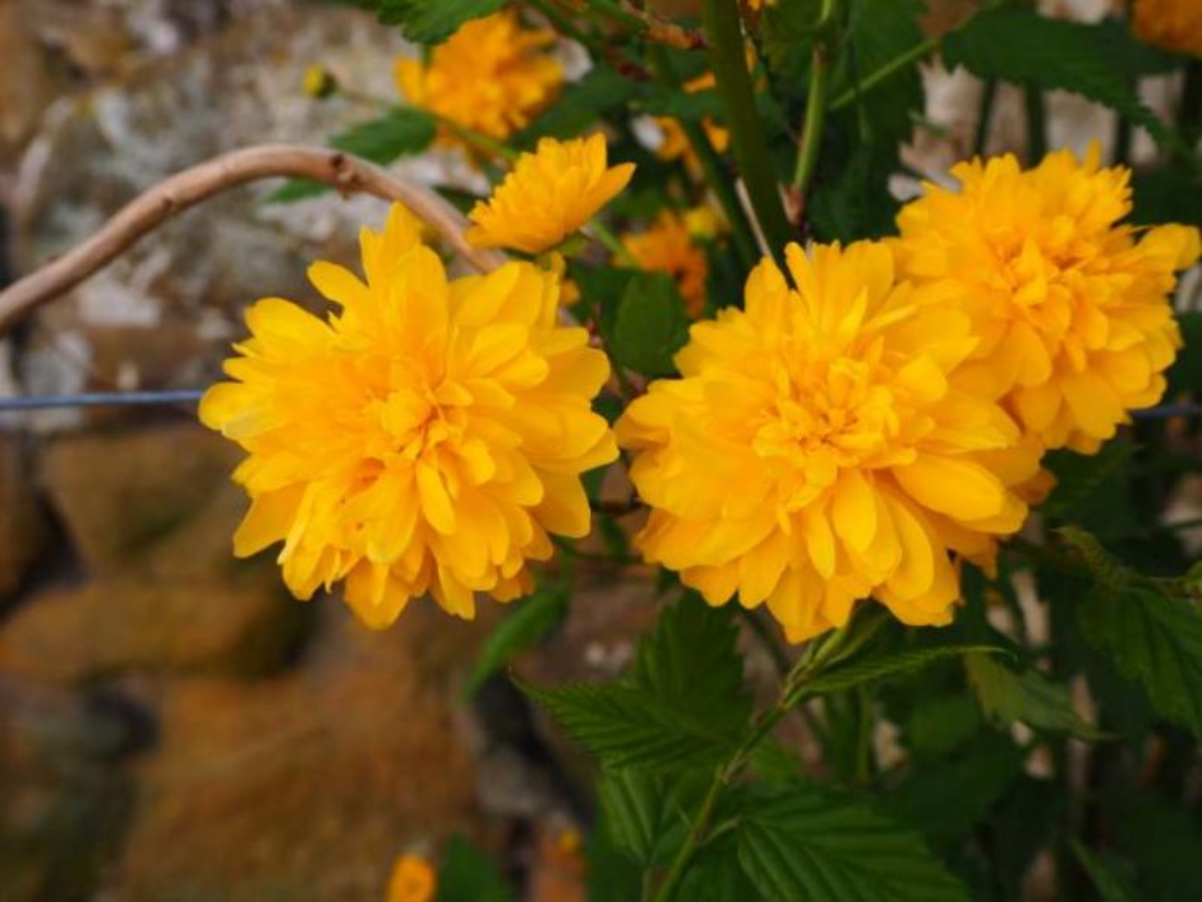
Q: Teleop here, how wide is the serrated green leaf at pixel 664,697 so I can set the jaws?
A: 2.4 centimeters
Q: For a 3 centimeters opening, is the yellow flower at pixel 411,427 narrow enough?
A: No
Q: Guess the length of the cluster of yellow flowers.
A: 11.0 centimeters
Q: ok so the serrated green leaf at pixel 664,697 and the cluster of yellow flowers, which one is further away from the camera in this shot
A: The serrated green leaf
